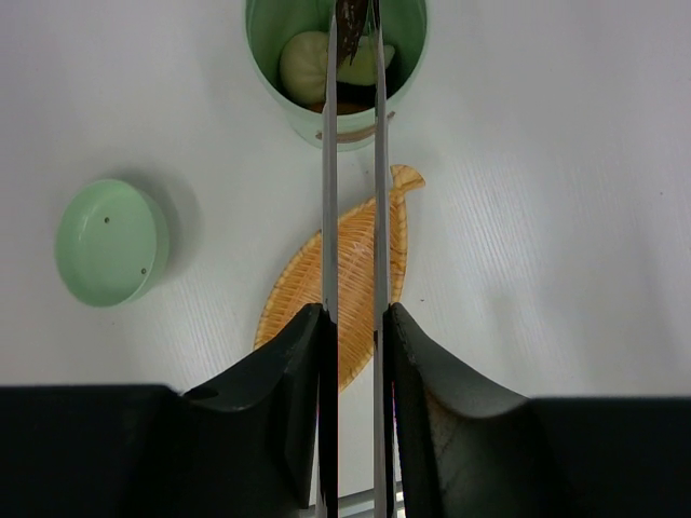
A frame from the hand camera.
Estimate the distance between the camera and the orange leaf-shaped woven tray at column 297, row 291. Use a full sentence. Seen from the camera, the orange leaf-shaped woven tray at column 297, row 291 lies at a depth of 39.4 centimetres.
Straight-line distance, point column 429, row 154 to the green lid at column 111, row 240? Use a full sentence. A straight line from point column 429, row 154 to the green lid at column 111, row 240 would be 30.8 centimetres long.
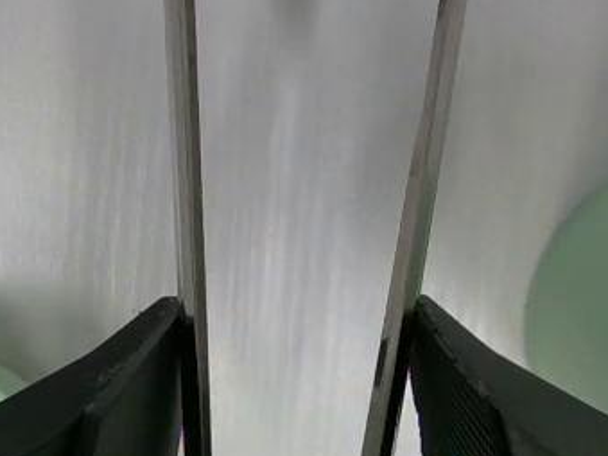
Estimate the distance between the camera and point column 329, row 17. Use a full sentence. Seen from the camera, point column 329, row 17 lies at a depth of 19.5 centimetres.
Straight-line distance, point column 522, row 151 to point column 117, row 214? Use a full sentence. A straight line from point column 522, row 151 to point column 117, row 214 would be 12.2 centimetres long.
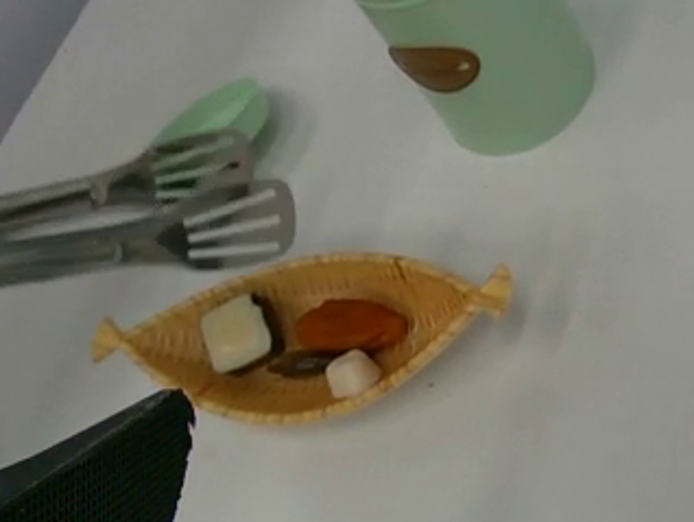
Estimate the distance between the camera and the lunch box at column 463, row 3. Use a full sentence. Seen from the camera, the lunch box at column 463, row 3 lies at a depth of 44.0 centimetres.
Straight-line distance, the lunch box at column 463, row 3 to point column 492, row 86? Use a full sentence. A straight line from the lunch box at column 463, row 3 to point column 492, row 86 would be 6.1 centimetres long.
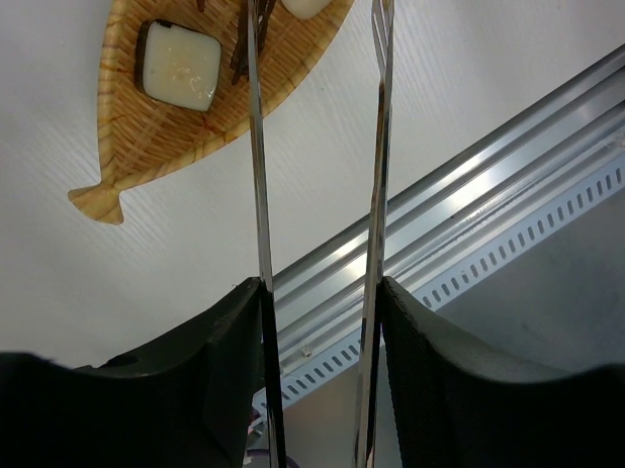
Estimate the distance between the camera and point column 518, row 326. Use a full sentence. Seen from the camera, point column 518, row 326 lies at a depth of 45.0 centimetres.
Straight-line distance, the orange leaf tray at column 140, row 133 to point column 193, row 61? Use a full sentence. A straight line from the orange leaf tray at column 140, row 133 to point column 193, row 61 would be 5.6 centimetres long.
